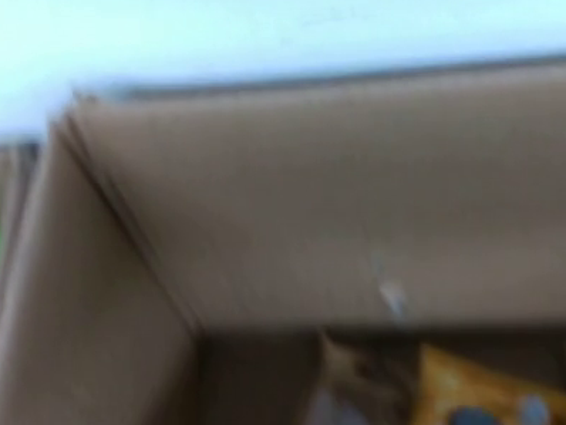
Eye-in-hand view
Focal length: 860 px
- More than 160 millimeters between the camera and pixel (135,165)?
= Yes
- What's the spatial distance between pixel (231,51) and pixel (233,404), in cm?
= 19.1
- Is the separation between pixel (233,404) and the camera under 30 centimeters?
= No
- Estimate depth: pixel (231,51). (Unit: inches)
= 10.9
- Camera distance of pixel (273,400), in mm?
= 403
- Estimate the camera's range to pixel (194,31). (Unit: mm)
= 269
